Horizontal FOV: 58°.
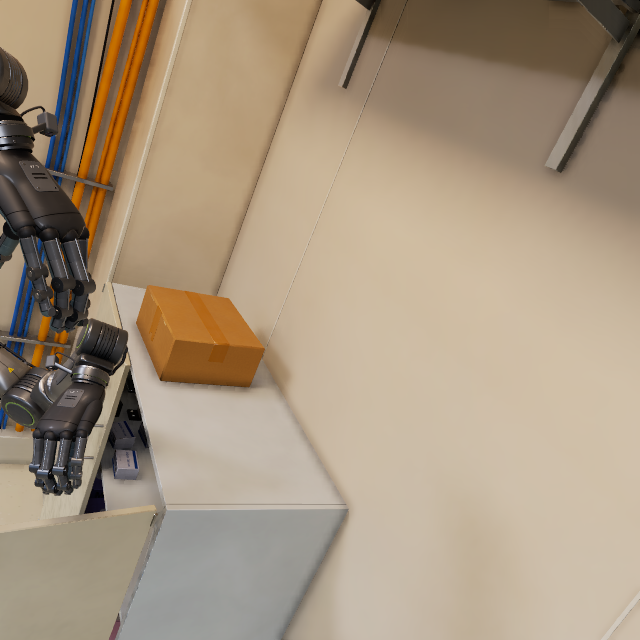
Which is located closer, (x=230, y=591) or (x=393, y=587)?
(x=393, y=587)

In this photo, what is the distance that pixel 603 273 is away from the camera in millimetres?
874

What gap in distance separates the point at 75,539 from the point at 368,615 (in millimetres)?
602

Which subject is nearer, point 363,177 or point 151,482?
point 363,177

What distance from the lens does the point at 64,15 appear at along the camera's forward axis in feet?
6.232

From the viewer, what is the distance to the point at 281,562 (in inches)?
51.29

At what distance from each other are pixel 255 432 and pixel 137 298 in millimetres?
685

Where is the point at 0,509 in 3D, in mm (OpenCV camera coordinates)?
(-1275, 756, 2312)

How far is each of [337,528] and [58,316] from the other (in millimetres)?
891

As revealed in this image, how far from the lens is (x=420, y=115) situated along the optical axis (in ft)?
4.349

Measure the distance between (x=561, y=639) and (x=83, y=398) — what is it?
2.736 feet

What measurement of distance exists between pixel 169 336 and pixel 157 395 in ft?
0.490

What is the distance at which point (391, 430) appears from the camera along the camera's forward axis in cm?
123.0

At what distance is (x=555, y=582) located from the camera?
2.814ft

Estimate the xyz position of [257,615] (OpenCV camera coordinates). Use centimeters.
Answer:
(-14.7, 69.6, 136.5)

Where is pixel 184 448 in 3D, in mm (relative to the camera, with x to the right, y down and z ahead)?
(-297, 282, 1271)

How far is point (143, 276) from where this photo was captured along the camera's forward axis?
2.080 metres

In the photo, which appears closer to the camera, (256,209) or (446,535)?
(446,535)

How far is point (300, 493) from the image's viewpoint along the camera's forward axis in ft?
4.223

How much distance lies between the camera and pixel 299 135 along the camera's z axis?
6.066 ft

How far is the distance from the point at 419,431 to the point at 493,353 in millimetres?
234

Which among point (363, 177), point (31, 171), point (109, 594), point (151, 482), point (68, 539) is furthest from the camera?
point (151, 482)

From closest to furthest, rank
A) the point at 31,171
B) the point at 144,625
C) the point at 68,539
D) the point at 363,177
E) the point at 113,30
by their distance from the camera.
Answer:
1. the point at 31,171
2. the point at 68,539
3. the point at 144,625
4. the point at 363,177
5. the point at 113,30
